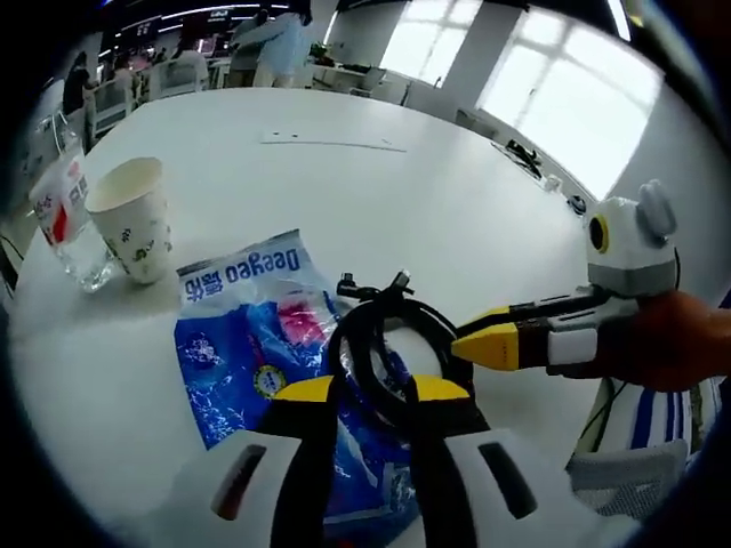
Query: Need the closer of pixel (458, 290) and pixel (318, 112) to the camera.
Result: pixel (458, 290)
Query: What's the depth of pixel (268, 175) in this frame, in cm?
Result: 25.8 cm
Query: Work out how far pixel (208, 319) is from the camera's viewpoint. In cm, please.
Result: 11.5 cm
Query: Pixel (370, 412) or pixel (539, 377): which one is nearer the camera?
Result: pixel (370, 412)
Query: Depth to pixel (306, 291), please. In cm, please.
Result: 15.9 cm
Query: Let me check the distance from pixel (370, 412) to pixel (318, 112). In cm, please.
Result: 61.6 cm
